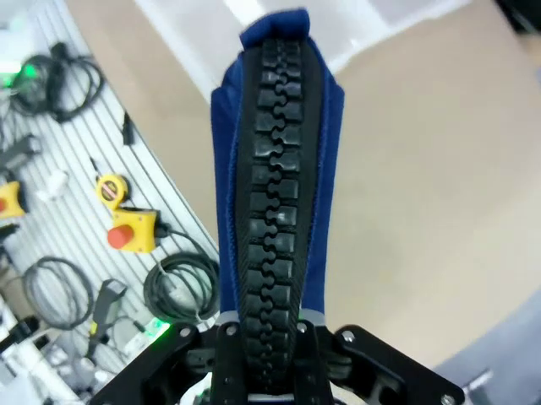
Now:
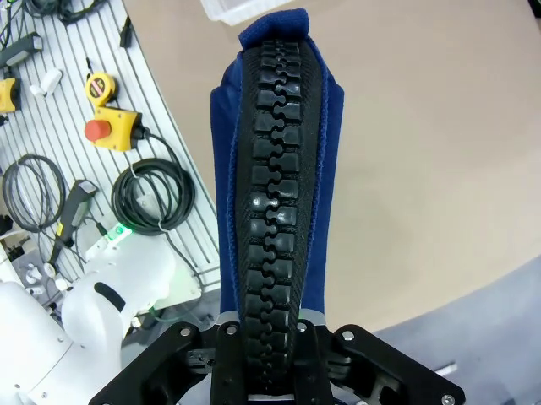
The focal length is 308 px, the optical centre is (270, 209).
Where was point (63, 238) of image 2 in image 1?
[99, 335]
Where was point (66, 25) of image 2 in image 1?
[61, 124]
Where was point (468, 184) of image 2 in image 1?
[484, 229]
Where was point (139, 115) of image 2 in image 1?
[158, 213]
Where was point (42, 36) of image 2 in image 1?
[39, 137]
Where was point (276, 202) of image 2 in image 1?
moved
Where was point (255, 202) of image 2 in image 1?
moved
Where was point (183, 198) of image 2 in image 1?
[217, 288]
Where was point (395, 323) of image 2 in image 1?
[435, 363]
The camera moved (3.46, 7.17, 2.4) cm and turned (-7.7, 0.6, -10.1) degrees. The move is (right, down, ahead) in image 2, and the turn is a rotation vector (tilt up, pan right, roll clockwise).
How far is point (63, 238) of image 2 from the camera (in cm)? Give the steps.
In image 1: (99, 335)
Lens distortion: too large to triangulate
Depth ≈ 58.9 cm
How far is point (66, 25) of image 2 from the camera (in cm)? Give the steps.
In image 1: (61, 124)
Lens distortion: too large to triangulate
Depth ≈ 47.1 cm
